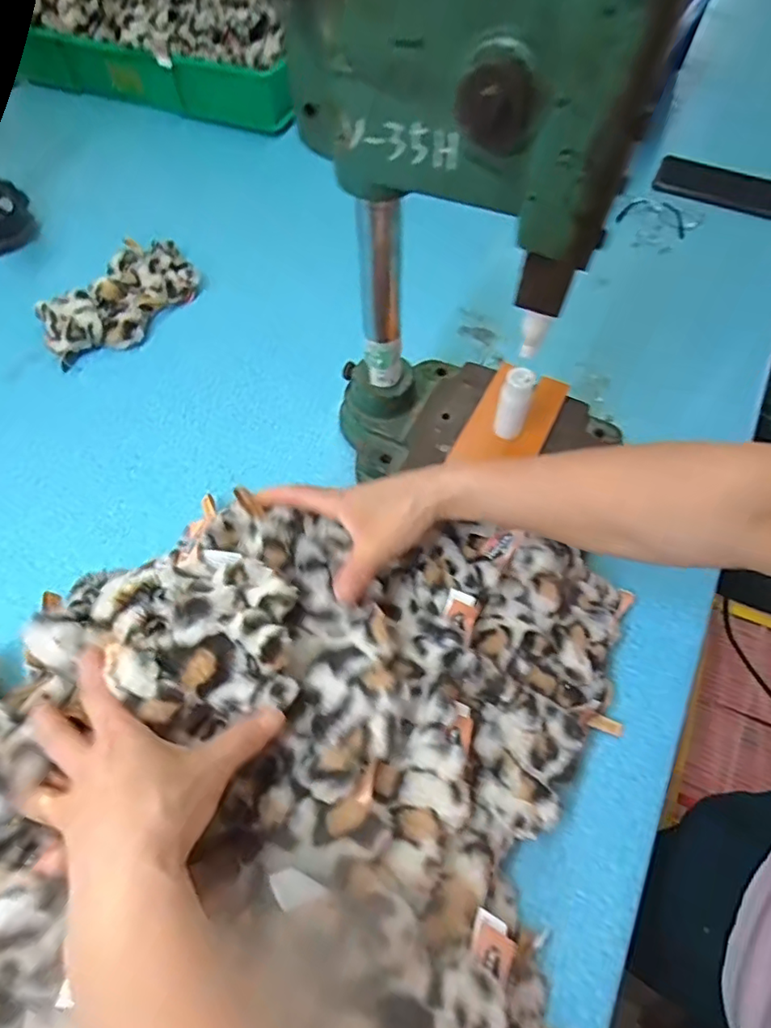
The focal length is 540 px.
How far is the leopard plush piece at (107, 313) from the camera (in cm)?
62.4
